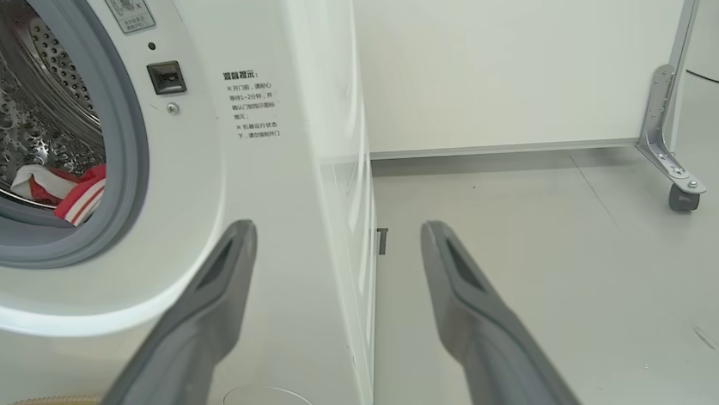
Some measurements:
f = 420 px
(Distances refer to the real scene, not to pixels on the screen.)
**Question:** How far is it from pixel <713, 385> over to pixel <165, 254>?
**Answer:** It's about 68.6 cm.

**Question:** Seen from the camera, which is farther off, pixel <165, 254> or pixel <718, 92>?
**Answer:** Pixel <718, 92> sits farther back.

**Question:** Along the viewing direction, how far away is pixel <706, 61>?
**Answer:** I'd estimate 150.2 cm.

